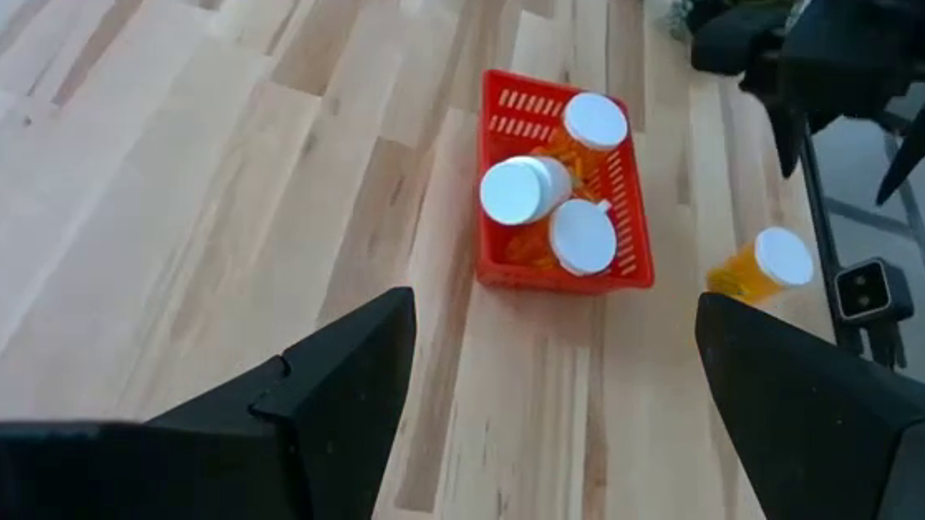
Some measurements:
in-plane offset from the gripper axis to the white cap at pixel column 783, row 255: right 178 millimetres / down 93 millimetres
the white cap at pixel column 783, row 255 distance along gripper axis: 253 millimetres
